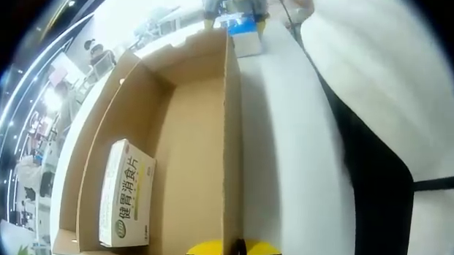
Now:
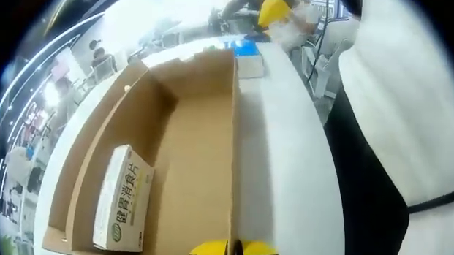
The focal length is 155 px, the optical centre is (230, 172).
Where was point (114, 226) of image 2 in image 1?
[118, 223]
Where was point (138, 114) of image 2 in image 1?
[134, 106]
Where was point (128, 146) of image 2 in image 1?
[125, 140]
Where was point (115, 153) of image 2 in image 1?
[113, 148]
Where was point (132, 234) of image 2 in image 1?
[137, 229]
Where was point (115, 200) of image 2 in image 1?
[117, 197]
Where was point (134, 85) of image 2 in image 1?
[127, 78]
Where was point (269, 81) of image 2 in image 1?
[269, 57]
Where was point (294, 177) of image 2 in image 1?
[300, 160]
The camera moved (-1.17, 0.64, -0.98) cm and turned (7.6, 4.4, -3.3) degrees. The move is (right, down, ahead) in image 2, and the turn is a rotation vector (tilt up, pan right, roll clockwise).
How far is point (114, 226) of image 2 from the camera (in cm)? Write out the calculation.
In image 1: (118, 223)
Lens distortion: too large to triangulate
Depth by eye ≈ 11.3 cm
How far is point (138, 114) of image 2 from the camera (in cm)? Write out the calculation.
In image 1: (134, 106)
Lens distortion: too large to triangulate
Depth by eye ≈ 19.0 cm
